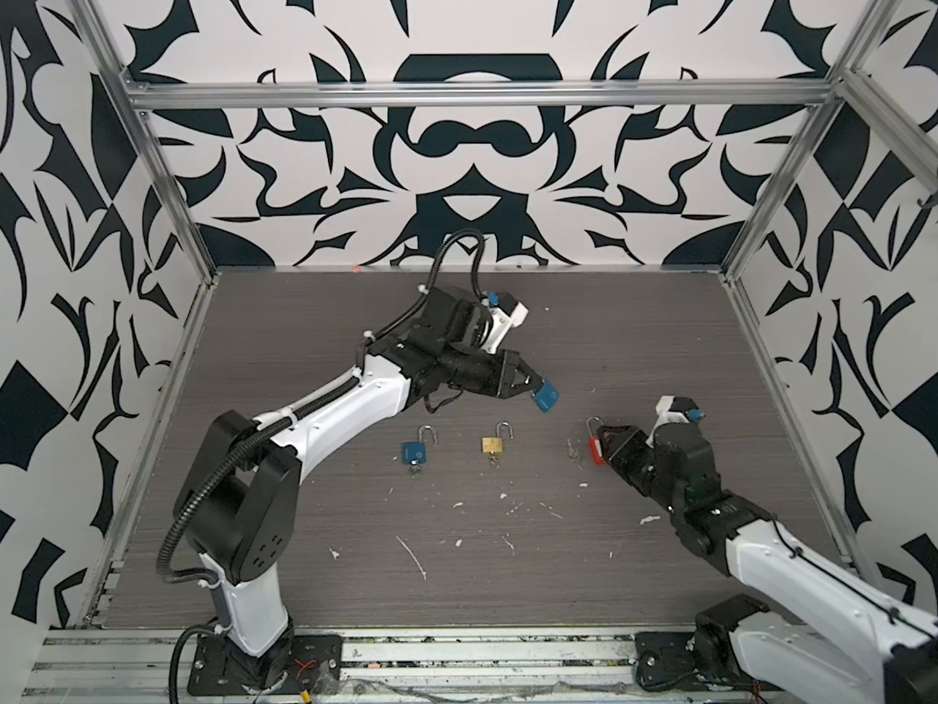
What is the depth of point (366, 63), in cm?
92.6
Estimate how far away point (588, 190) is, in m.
1.139
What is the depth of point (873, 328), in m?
0.882
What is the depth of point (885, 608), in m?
0.475
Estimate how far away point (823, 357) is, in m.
1.000
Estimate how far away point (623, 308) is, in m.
1.218
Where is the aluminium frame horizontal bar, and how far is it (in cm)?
(801, 93), 96.5 cm
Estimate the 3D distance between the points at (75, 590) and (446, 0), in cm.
105.8
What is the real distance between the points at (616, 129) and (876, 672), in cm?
87.1
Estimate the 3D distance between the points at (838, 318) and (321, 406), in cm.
90.8
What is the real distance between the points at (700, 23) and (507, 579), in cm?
91.9
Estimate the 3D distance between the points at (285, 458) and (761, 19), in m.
0.967
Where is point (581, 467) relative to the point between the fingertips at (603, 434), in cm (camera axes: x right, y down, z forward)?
-1.9, 6.8, 6.3
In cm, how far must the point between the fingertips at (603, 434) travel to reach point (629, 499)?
12.8
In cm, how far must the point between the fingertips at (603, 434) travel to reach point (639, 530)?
16.3
